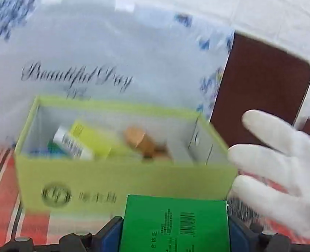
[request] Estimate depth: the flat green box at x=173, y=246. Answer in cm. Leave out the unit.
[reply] 12.1
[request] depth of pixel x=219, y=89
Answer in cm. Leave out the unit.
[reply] 47.0
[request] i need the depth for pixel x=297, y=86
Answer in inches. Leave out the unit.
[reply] 19.9
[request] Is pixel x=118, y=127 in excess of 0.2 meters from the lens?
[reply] Yes.
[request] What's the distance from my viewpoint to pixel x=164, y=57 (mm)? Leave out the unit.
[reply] 420
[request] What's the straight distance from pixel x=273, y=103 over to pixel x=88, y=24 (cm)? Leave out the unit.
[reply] 37.5
